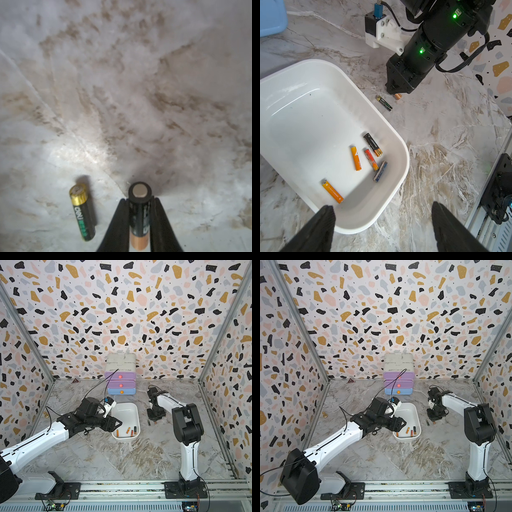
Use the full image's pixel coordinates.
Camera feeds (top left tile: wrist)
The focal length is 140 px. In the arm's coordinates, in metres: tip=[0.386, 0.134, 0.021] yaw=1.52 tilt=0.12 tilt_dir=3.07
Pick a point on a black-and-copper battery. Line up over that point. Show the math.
Black-and-copper battery: at (138, 218)
Spot straight below the gripper: (141, 205)
Error right in the picture ≈ -0.001 m
Error up in the picture ≈ 0.003 m
Picture right, in the arm's axes = (cos(yaw), sin(yaw)) = (cos(1.52), sin(1.52)) = (0.051, 0.999)
Picture up, in the arm's axes = (-sin(yaw), cos(yaw)) = (-0.999, 0.051)
Move = error right · picture right + error up · picture up = -0.001 · (0.051, 0.999) + 0.003 · (-0.999, 0.051) = (-0.003, -0.001) m
Goal = tip + move = (0.386, 0.134) + (-0.003, -0.001) = (0.383, 0.133) m
Distance to move = √((-0.003)² + (-0.001)²) = 0.003 m
Lined up before the move (within 0.02 m)? 0.003 < 0.02, so yes
